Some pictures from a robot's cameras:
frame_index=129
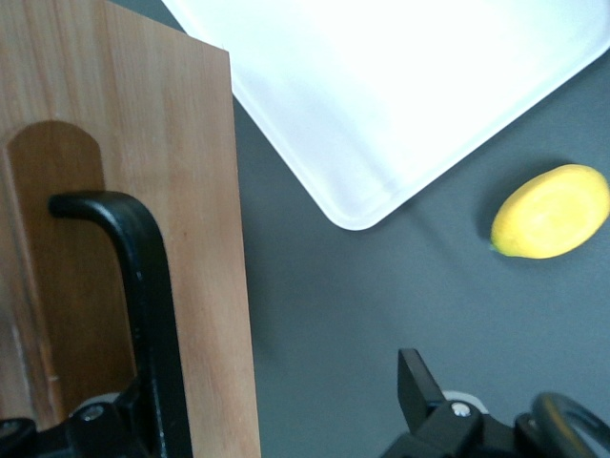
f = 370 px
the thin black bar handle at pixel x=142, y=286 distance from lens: 0.11 metres.
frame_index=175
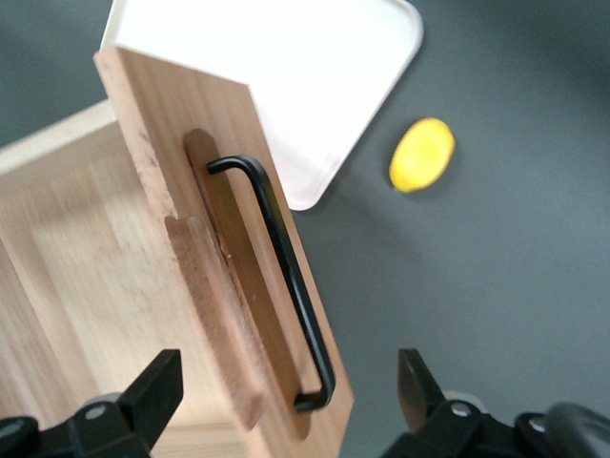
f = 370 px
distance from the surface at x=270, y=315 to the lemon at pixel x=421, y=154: 0.25 metres.
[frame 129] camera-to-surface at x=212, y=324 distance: 0.19 metres.
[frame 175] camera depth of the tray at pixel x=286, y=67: 0.45 metres.
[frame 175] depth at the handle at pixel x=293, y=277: 0.20 metres.
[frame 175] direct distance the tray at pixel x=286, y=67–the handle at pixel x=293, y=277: 0.33 metres.
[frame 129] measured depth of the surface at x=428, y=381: 0.11 metres.
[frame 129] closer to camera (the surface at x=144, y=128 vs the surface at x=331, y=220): The surface at x=144, y=128.
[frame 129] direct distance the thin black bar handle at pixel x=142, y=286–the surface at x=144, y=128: 0.08 metres.
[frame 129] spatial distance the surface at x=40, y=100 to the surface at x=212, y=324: 0.12 metres.
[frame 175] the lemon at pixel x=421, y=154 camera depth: 0.38 metres.
